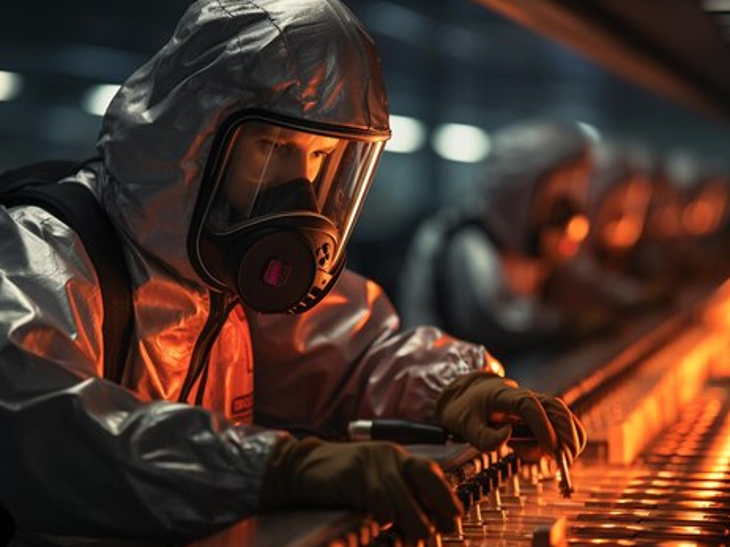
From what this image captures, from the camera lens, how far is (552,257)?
661cm

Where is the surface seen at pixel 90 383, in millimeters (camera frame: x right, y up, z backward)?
(-365, -147, -1744)

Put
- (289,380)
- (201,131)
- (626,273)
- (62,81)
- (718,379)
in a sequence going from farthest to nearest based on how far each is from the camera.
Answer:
(626,273), (62,81), (718,379), (289,380), (201,131)

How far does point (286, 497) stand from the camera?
1677mm

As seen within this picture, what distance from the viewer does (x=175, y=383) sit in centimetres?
219

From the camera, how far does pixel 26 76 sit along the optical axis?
220 inches

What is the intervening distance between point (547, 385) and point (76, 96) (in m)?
3.51

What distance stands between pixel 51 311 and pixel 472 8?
578 cm

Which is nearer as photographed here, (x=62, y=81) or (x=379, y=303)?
(x=379, y=303)

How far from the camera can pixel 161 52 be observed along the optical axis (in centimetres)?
212

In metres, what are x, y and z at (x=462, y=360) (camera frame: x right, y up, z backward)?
(0.19, -0.17, -2.51)

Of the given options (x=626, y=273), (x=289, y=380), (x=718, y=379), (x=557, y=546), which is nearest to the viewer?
(x=557, y=546)

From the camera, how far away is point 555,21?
355cm

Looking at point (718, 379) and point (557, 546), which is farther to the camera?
point (718, 379)

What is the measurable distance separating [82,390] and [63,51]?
13.9 feet

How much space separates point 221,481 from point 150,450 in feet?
0.34

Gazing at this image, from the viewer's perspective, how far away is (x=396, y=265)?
349 inches

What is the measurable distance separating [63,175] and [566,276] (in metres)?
5.46

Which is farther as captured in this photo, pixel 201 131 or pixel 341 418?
pixel 341 418

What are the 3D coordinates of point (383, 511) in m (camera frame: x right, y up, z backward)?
(0.02, -0.29, -1.60)

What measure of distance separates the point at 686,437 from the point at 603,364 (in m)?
0.63

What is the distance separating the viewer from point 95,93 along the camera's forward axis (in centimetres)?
595

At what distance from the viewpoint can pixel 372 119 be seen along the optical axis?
2084 mm
